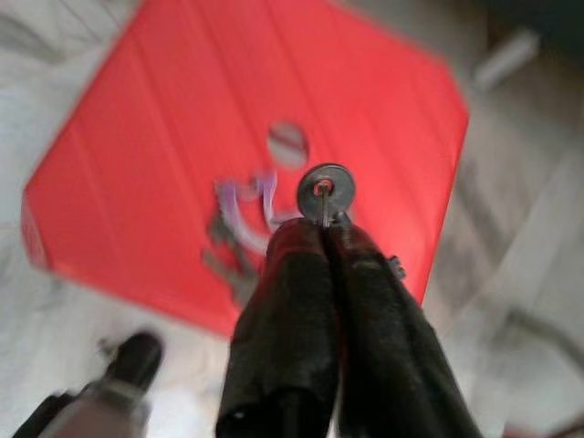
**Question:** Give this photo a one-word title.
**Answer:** Keys

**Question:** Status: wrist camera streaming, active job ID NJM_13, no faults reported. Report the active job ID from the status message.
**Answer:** The active job ID is NJM_13.

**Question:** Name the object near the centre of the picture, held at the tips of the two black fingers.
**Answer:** It looks like a metal key with a round head.

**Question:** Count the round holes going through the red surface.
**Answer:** There is one round hole in the red surface.

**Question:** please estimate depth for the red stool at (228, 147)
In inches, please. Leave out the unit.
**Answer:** 9.7

